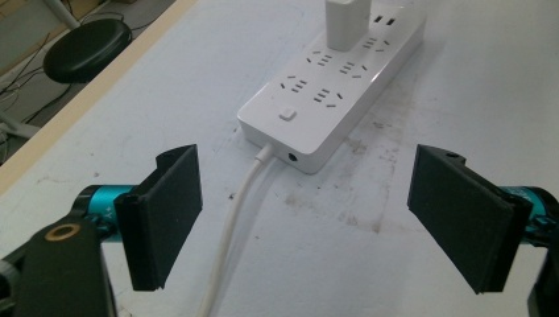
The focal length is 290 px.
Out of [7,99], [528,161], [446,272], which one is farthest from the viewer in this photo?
[7,99]

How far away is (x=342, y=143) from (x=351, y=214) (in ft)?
0.23

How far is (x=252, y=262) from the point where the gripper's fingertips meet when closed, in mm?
123

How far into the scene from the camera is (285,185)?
0.24m

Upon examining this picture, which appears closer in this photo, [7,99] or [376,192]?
[376,192]

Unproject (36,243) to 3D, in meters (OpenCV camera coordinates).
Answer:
(-0.052, 0.018, 0.061)

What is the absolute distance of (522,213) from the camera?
0.07 metres

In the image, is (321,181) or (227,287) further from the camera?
(321,181)

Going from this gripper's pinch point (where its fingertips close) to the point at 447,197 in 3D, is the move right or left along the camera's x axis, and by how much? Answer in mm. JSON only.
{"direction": "right", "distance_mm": 42}

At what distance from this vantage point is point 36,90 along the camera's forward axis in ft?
5.56

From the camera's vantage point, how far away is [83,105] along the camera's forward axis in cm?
38.1

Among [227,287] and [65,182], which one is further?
[65,182]

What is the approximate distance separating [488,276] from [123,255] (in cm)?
24.8

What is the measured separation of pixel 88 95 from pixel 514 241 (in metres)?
0.47

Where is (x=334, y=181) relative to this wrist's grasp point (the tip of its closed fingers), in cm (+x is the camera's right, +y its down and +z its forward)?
(3.5, 1.2, 12.3)

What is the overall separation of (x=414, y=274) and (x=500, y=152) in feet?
0.41

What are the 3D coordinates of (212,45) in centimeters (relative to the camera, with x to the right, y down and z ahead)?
(-9.1, -15.3, 38.7)

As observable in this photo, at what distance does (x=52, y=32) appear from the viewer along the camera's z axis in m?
1.78

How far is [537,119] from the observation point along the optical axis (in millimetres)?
235

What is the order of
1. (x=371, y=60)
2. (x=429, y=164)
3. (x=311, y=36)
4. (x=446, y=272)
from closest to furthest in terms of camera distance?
1. (x=429, y=164)
2. (x=446, y=272)
3. (x=371, y=60)
4. (x=311, y=36)

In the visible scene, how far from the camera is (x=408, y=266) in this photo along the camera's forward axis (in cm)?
19.1

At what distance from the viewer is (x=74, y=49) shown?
0.97m

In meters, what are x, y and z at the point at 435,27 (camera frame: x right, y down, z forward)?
(0.178, -0.150, 0.325)

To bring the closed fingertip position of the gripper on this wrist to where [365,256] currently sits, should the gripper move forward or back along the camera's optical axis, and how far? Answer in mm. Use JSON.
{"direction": "forward", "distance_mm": 85}

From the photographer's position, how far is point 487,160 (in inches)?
8.77

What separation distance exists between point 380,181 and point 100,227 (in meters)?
0.20

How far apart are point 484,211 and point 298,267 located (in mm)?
150
